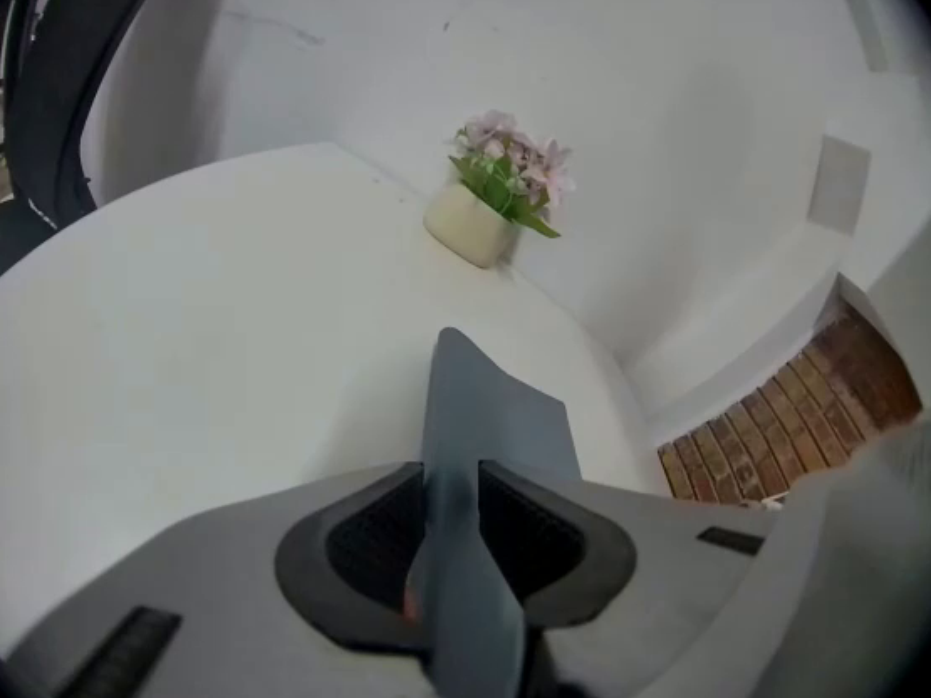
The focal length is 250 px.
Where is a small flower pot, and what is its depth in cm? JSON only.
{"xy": [458, 220], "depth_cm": 31.8}
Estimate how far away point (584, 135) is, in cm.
33.1
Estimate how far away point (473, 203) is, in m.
0.305
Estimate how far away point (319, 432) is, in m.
0.104
